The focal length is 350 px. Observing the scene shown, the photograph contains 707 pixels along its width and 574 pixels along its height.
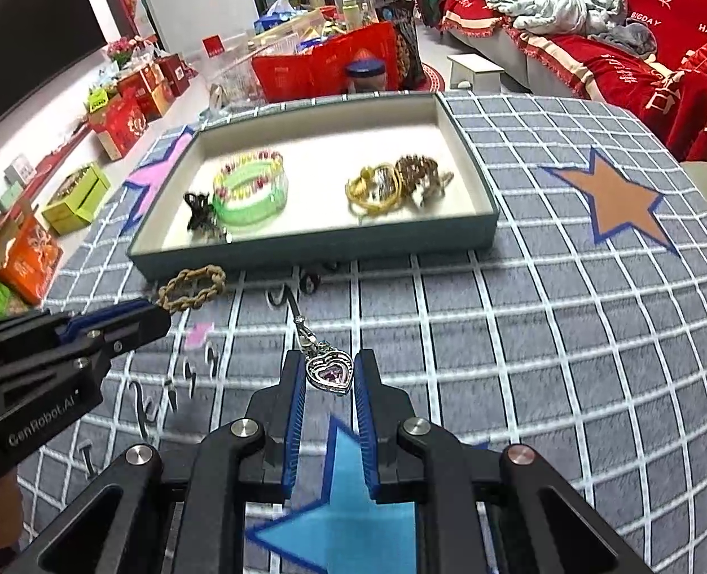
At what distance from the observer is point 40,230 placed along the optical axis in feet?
3.623

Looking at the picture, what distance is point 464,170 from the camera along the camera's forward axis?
28.3cm

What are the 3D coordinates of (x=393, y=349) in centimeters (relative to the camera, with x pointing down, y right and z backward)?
(3.8, 2.5, -20.8)

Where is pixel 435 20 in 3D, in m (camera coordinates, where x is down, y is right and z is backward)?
(-1.946, 0.650, -1.948)

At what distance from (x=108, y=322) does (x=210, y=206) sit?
18.6 cm

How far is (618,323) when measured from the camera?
19.0 cm

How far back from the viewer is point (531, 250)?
238 mm

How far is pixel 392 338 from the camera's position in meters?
0.213

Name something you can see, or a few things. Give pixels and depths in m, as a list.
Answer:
- silver heart pendant (331, 372): 0.133 m

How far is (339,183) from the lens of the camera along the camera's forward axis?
30.8 centimetres

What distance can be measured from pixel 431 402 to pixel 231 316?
0.488 feet

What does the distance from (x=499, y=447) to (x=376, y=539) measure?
81mm

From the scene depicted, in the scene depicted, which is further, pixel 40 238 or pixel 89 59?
pixel 89 59

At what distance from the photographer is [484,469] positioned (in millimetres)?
67

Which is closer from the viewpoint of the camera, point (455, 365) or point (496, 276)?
point (455, 365)

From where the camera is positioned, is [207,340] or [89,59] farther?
[89,59]

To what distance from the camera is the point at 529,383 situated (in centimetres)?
18.1

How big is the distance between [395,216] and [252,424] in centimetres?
22.2
